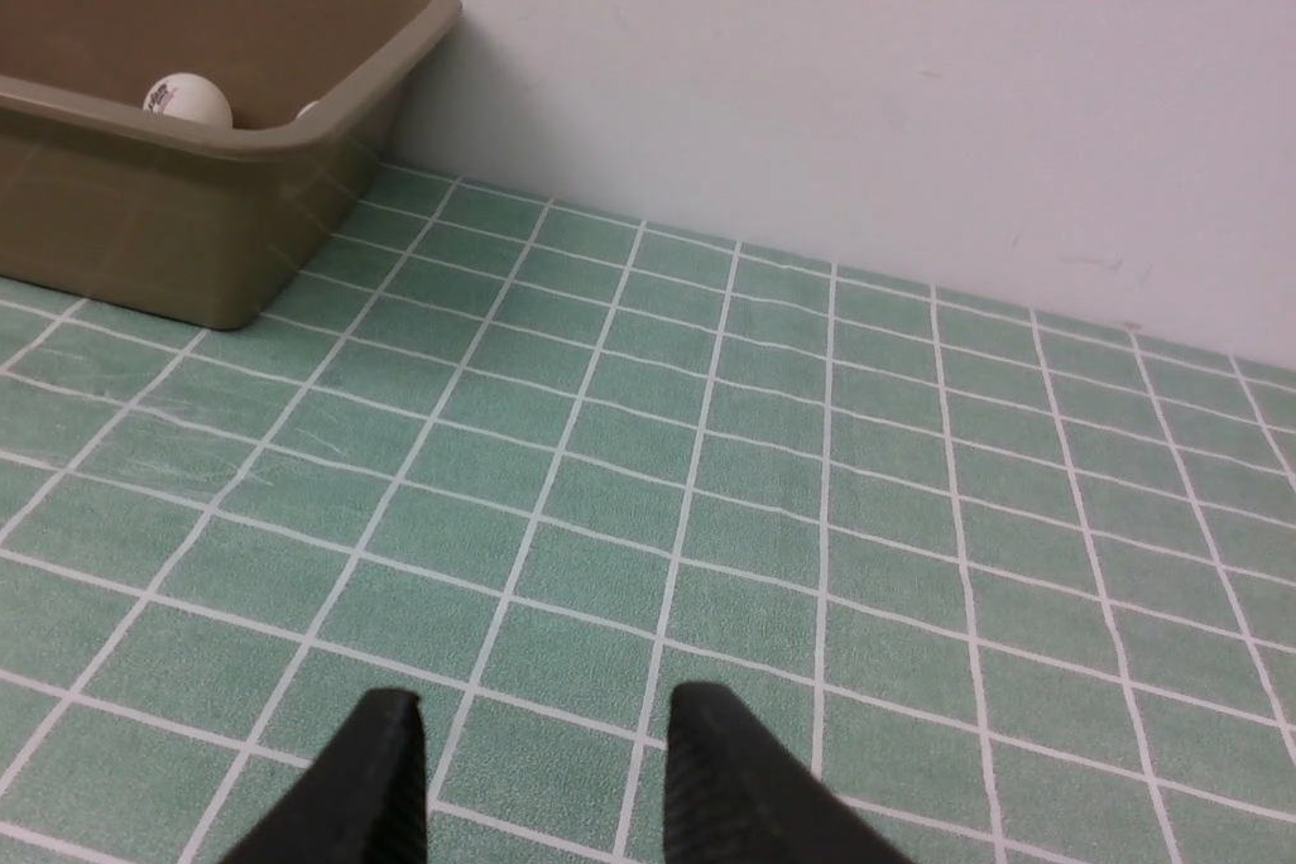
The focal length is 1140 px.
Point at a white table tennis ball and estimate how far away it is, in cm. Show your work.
Location: (192, 89)
Opposite edges: (152, 88), (228, 105)
Span in the image = √((228 - 152)² + (105 - 88)²) = 78 px
Real span ≈ 3.4 cm
Distance from the camera = focal length · real span / span in the image = 1140 · 3.4 / 78 = 49.7 cm
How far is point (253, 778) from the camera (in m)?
0.281
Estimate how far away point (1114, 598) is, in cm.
38.9
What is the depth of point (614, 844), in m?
0.281
